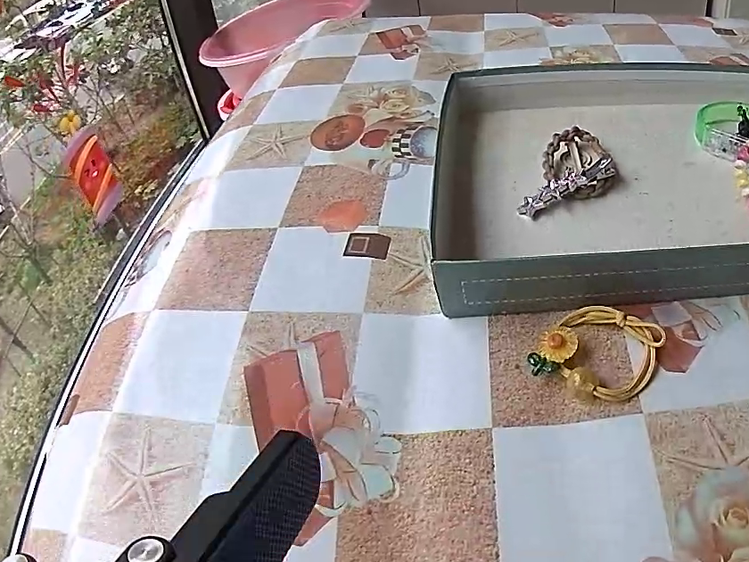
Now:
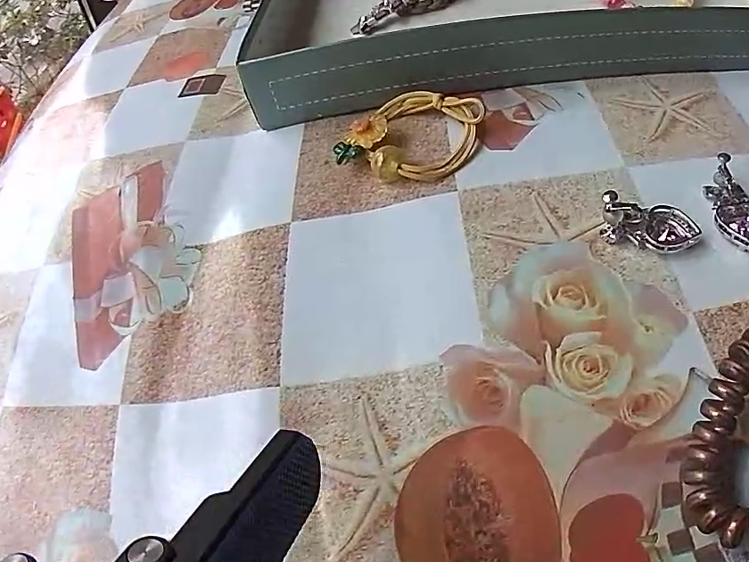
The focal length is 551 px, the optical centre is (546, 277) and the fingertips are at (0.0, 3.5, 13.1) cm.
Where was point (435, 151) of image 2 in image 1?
[618, 368]
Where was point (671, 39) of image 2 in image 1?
out of view
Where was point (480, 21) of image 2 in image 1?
[659, 250]
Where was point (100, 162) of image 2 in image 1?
[265, 316]
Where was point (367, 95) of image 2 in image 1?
[551, 300]
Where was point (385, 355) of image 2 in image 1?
[591, 561]
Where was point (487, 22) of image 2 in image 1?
[665, 251]
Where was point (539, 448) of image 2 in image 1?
out of view
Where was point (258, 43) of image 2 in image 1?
[438, 227]
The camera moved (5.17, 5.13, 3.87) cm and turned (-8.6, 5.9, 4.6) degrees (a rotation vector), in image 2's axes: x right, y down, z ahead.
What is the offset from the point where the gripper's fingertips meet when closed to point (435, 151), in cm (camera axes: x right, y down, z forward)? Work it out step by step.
Same point in image 1: (618, 368)
Lens distortion: small
With the camera's turn undone = (618, 368) rotated by (8.6, -5.9, -4.6) degrees = (564, 280)
Shift in x = 564 - 435 = 129 px
Pixels from centre = 564 - 546 = 18 px
Depth = (focal length * move right - pixels from centre * move ahead) / shift = (551 * 5.17 - 18 * 3.87) / 129 = (2848.67 - 69.66) / 129 = 2779.01 / 129 = 21.5 cm
Right of the camera: about -4.5 cm
Down from the camera: about -5.1 cm
Offset = (right, down, depth) - fingertips = (-4.5, -5.1, 21.5) - (0.0, 3.5, 13.1) = (-4.5, -8.6, 8.4) cm
Between the fingers? no
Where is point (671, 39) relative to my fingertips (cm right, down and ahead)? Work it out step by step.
Same point in image 1: out of view, so can't triangulate
Estimated depth: about 22.9 cm
Right of the camera: about 5.7 cm
Down from the camera: about -10.8 cm
Offset = (right, down, depth) - fingertips = (5.7, -10.8, 22.9) - (0.0, 3.5, 13.1) = (5.7, -14.3, 9.8) cm
Between the fingers? no
